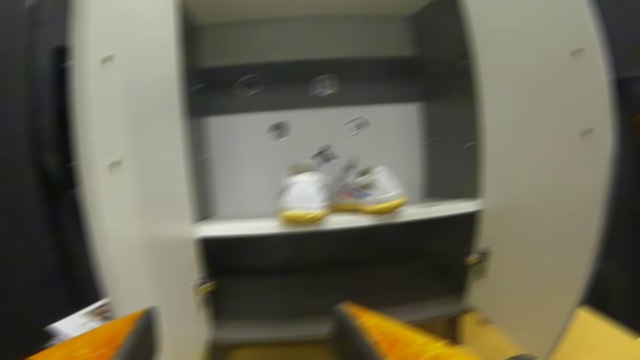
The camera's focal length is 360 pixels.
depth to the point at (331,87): 73.1cm
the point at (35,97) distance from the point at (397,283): 111.4cm
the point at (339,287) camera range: 70.6cm
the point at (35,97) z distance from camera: 73.9cm
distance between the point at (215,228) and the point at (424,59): 55.8cm
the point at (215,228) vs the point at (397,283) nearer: The point at (215,228)
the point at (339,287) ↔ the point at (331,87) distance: 48.1cm
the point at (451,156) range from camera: 64.0cm
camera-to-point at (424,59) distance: 67.5cm
